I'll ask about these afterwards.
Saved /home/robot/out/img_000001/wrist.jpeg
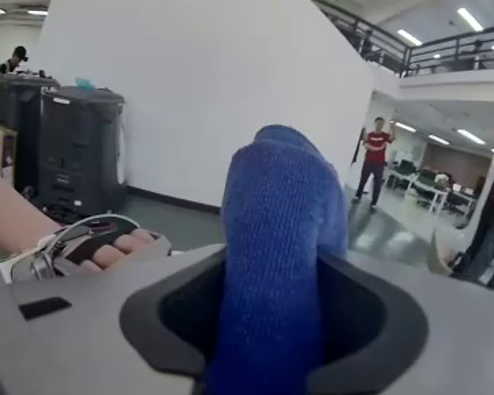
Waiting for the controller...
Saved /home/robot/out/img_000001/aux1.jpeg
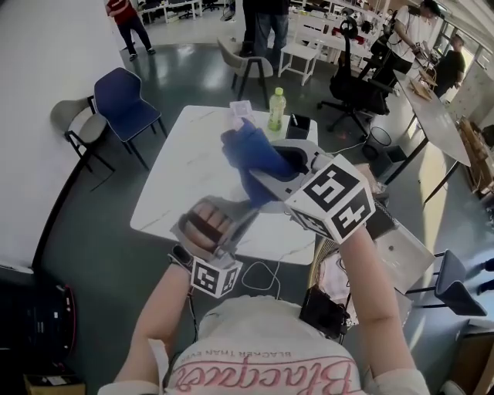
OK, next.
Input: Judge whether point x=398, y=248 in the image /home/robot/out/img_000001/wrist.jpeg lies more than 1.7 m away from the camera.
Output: Yes
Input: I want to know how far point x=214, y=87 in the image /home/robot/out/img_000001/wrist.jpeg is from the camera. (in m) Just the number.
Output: 1.7
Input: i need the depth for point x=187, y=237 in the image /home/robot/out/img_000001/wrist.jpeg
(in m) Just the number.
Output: 1.8
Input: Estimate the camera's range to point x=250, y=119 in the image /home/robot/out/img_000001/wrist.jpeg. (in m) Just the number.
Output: 1.9
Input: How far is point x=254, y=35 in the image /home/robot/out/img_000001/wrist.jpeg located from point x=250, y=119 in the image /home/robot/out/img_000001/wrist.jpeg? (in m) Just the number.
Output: 0.8
